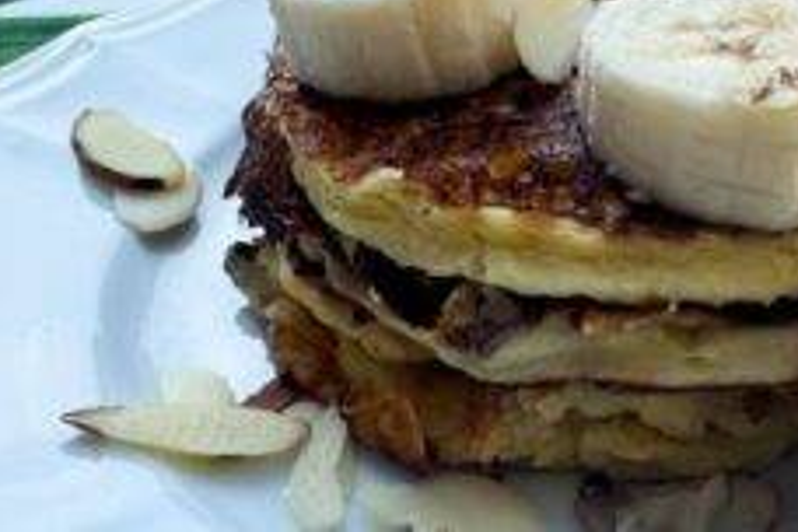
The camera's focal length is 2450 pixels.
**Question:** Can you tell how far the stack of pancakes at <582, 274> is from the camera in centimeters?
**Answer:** The estimated depth of the stack of pancakes at <582, 274> from the camera is 26.1 centimeters.

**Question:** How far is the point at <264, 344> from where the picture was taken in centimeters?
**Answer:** The distance from the camera to the point at <264, 344> is 28.7 centimeters.

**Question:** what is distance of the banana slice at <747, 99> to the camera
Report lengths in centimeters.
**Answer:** Relative to the camera, the banana slice at <747, 99> sits at a depth of 25.9 centimeters.

